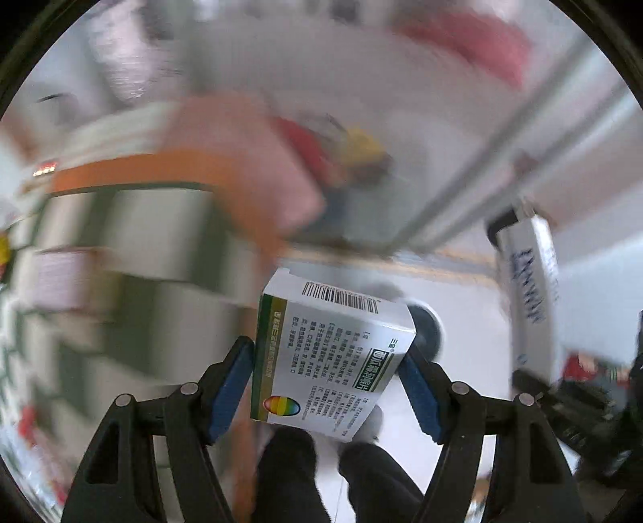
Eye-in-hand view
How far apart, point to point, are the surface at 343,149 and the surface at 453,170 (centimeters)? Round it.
24
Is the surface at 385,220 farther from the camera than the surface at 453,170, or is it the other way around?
surface at 385,220
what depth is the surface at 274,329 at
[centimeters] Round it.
10
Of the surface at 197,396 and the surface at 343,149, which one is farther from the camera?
surface at 343,149
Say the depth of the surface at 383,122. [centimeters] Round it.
36
